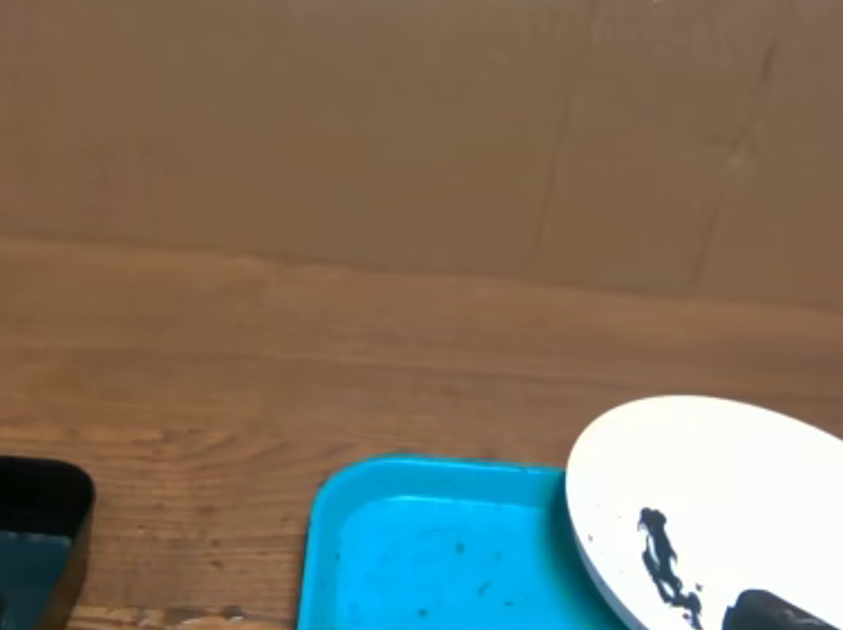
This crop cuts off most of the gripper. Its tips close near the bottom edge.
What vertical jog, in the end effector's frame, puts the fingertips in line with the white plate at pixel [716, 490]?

Down by 0.146 m.

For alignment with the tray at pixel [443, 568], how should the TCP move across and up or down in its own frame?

Right by 0.034 m, down by 0.151 m.

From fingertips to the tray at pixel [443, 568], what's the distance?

0.238 m.

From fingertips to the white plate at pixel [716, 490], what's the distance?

0.326 m.

